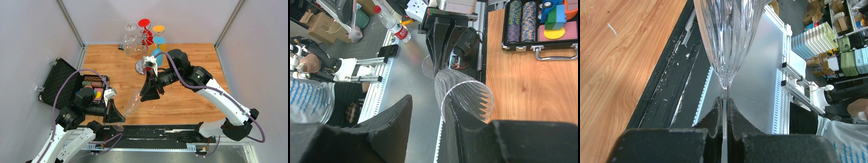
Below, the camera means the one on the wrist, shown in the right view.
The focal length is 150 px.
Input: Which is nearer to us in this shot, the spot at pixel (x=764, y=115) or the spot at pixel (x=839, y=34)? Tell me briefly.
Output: Closer: the spot at pixel (x=764, y=115)
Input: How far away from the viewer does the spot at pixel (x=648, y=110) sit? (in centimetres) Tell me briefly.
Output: It's about 33.6 cm away.
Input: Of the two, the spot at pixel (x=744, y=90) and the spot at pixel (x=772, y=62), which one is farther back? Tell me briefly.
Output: The spot at pixel (x=772, y=62) sits farther back.
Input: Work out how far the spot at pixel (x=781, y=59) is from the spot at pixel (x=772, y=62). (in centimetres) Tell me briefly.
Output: Looks like 9.3 cm.
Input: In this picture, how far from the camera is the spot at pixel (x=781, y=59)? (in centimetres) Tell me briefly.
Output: 78.4 cm or so.
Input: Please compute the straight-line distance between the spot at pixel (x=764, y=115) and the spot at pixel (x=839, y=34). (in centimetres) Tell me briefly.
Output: They're about 422.4 cm apart.
